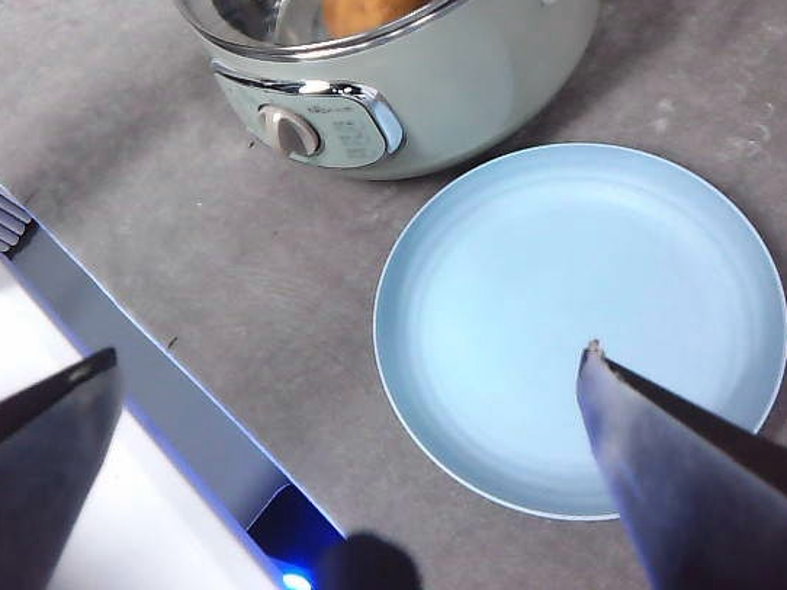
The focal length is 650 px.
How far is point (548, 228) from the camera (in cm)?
37.7
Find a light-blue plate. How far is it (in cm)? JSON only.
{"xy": [555, 247], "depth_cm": 37.0}
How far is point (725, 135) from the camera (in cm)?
36.9
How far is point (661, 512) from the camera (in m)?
0.104
